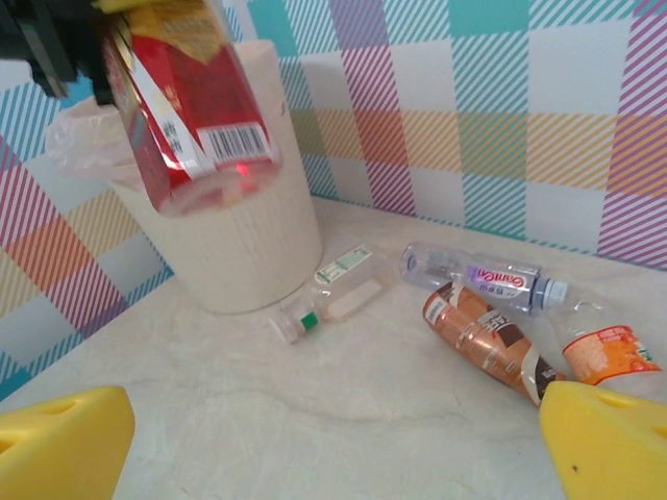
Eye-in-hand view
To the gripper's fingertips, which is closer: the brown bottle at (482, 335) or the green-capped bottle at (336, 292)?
brown bottle

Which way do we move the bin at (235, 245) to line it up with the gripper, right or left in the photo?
right

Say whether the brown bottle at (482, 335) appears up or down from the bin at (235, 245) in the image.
down

